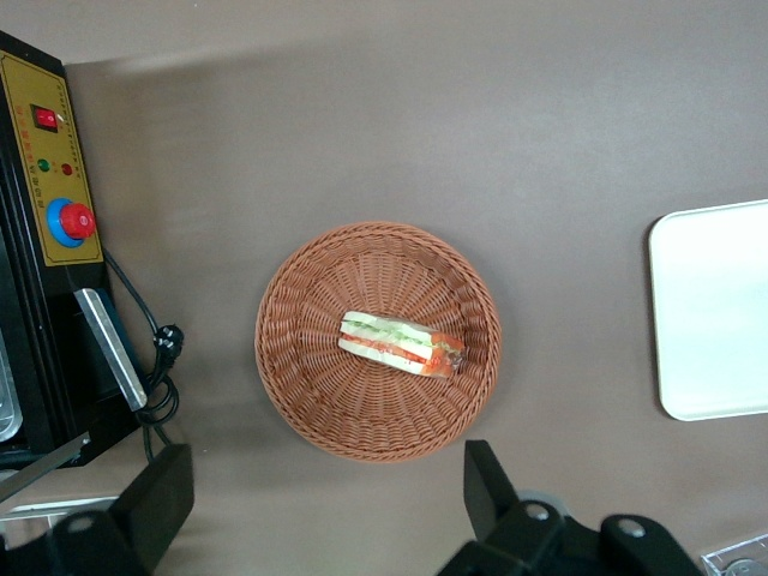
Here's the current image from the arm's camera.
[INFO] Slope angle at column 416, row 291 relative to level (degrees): 1 degree
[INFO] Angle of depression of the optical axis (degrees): 83 degrees
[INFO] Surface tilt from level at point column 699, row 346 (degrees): 1 degree
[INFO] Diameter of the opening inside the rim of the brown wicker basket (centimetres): 27.2 cm
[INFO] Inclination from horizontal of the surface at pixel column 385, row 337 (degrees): 48 degrees
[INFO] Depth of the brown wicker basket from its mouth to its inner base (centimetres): 4.4 cm
